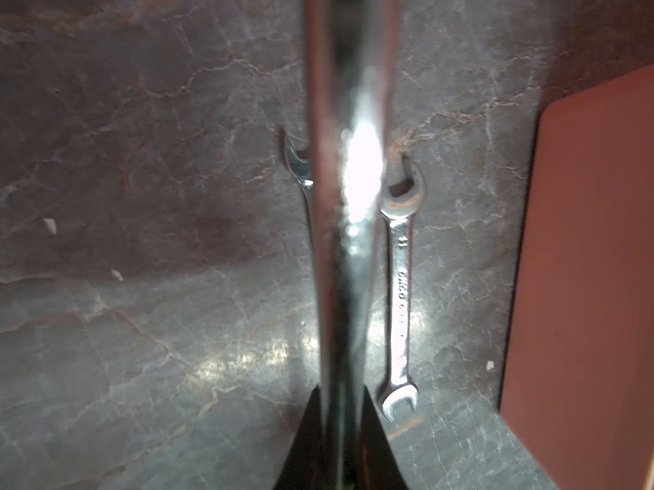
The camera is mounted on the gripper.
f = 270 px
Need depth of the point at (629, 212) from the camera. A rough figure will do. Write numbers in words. Eleven centimetres.
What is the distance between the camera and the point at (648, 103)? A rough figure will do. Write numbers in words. Ten centimetres.
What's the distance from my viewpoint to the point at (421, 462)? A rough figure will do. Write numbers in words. Twenty centimetres.
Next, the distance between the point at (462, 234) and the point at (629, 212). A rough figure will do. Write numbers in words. Seven centimetres.
